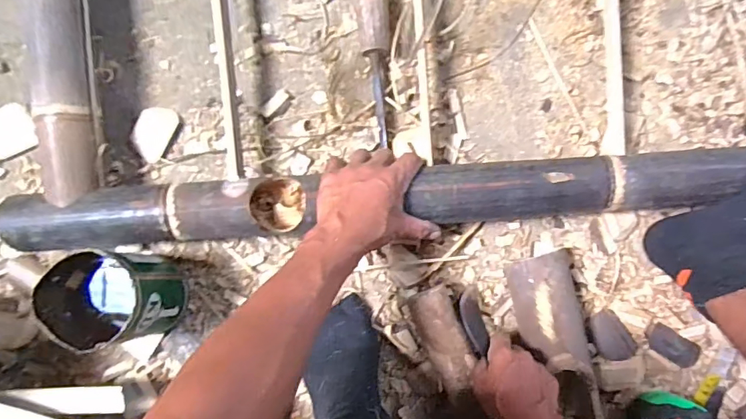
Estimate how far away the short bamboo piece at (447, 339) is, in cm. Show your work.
Opposite edges: (424, 289), (463, 391)
Real size ≈ 13.7 cm
Apparent size = √((463 − 424)² + (391 − 289)²) = 109 px
Focal length ≈ 480 px
Distance = focal length × real size / apparent size = 480 × 13.7 / 109 = 60.3 cm
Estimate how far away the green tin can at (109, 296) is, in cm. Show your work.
Opposite edges: (32, 314), (183, 277)
Real size ≈ 17.7 cm
Apparent size = √((183 − 32)² + (314 − 277)²) = 155 px
Distance = focal length × real size / apparent size = 480 × 17.7 / 155 = 54.8 cm
